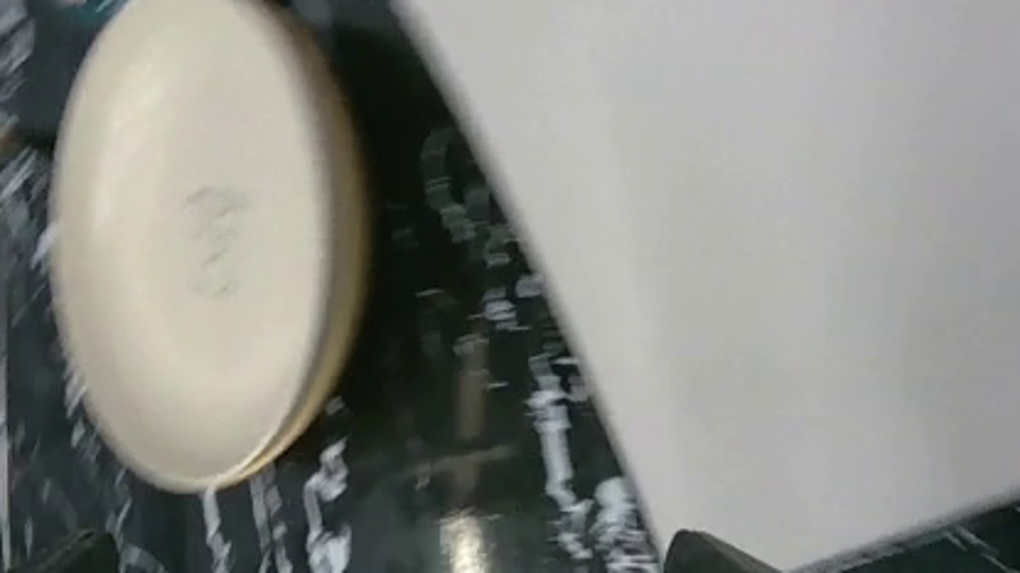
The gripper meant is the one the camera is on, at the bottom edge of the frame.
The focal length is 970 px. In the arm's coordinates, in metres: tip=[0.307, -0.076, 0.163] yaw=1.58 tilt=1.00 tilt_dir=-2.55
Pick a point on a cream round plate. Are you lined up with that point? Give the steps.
Cream round plate: at (207, 188)
Where the gripper would land, going straight down: (757, 456)
Error right in the image ≈ -0.230 m
Error up in the image ≈ 0.095 m
Image right, in the arm's axes = (cos(yaw), sin(yaw)) = (cos(1.58), sin(1.58)) = (-0.009, 1.000)
Image up, in the arm's axes = (-sin(yaw), cos(yaw)) = (-1.000, -0.009)
Move = error right × image right + error up × image up = -0.230 × (-0.009, 1.000) + 0.095 × (-1.000, -0.009) = (-0.093, -0.231) m
New position = tip + move = (0.307, -0.076) + (-0.093, -0.231) = (0.214, -0.307) m
Length of the move = √((-0.093)² + (-0.231)²) = 0.249 m
Lined up (within 0.02 m)? 0.249 ≥ 0.02, so no
